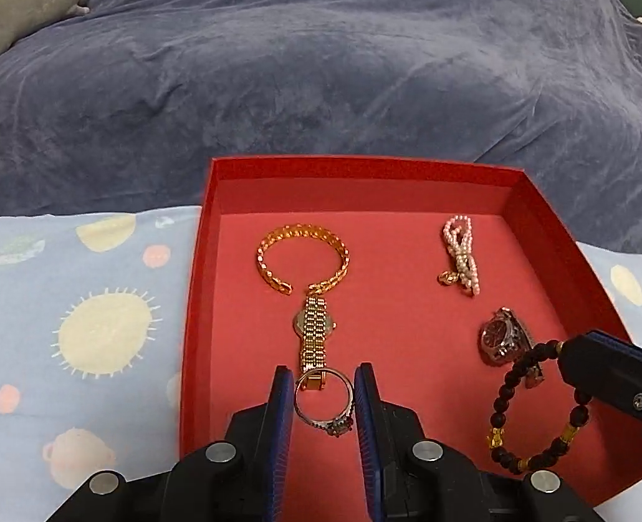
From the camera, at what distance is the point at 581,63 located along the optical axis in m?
0.77

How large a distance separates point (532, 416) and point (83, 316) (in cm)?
27.7

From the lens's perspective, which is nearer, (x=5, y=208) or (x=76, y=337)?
(x=76, y=337)

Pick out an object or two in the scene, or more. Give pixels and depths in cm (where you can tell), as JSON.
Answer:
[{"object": "grey plush animal", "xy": [19, 5]}, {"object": "blue-grey velvety throw", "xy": [325, 70], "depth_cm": 59.4}]

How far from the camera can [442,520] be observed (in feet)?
0.18

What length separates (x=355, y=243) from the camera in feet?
0.88

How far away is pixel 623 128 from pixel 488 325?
81.1cm

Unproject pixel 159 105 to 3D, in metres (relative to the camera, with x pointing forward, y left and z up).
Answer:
(0.598, 0.283, 0.276)

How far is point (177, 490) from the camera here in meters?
0.06

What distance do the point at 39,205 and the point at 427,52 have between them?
0.85m

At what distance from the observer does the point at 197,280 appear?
182 millimetres

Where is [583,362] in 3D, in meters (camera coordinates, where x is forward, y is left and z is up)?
(0.109, -0.092, -0.034)

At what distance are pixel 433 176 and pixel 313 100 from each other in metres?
0.41

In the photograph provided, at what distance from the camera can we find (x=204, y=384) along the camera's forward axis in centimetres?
17.5

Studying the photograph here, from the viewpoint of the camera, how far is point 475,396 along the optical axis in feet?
0.65

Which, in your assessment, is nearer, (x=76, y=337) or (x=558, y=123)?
(x=76, y=337)

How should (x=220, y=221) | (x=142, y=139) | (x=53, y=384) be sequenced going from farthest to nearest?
(x=142, y=139) > (x=220, y=221) > (x=53, y=384)

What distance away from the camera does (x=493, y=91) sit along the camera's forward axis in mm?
620
